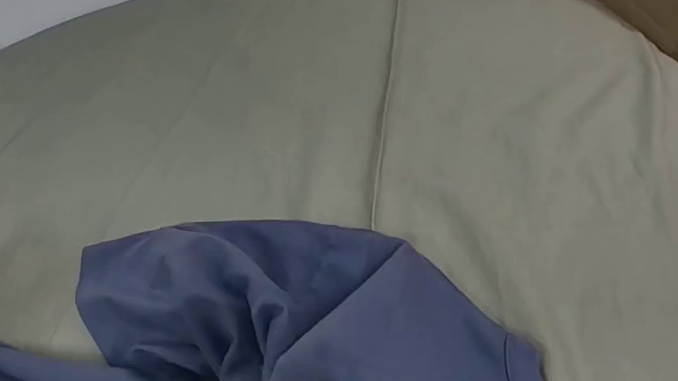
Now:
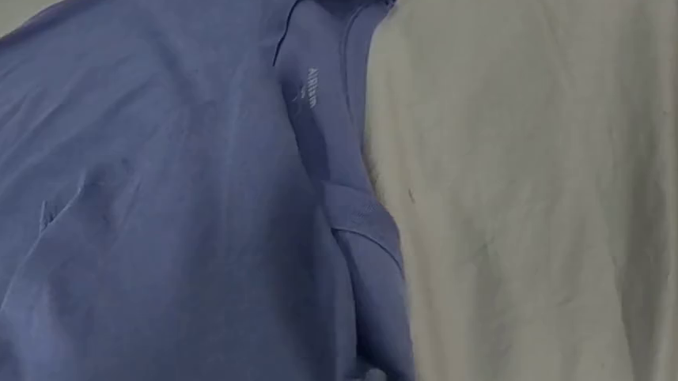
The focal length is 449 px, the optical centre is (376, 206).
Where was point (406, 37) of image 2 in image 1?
[586, 364]
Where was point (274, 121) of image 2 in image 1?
out of view
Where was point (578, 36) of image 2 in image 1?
out of view
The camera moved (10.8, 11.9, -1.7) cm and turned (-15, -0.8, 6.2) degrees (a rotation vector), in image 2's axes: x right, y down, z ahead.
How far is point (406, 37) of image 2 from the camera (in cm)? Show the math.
In image 1: (586, 364)
Lens distortion: too large to triangulate
Depth by eye ~ 25.5 cm
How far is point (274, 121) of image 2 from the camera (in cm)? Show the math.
In image 1: out of view, so can't triangulate
Depth by eye ~ 22.1 cm
